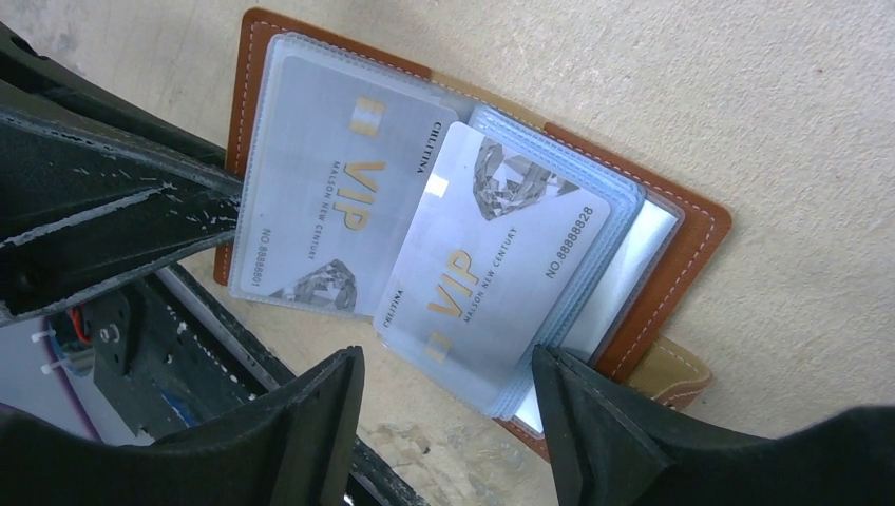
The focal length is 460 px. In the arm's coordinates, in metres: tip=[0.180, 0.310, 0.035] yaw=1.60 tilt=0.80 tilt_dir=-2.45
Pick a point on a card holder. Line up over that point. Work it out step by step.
Card holder: pixel (703, 229)
Spot straight below the gripper: (462, 333)
Error right in the image: about 0.068 m
Error up in the image: about 0.039 m
Image right, in the arm's axes = (cos(yaw), sin(yaw)) = (cos(1.60), sin(1.60)) = (-0.029, 1.000)
Image up, in the arm's axes = (-sin(yaw), cos(yaw)) = (-1.000, -0.029)
Move = error right * image right + error up * image up = 0.068 * (-0.029, 1.000) + 0.039 * (-1.000, -0.029) = (-0.041, 0.067) m
Target = tip + move = (0.180, 0.310) + (-0.041, 0.067) = (0.139, 0.377) m
Length of the move = sqrt((-0.041)^2 + 0.067^2) = 0.079 m
Already lined up (within 0.02 m)? 0.079 >= 0.02, so no
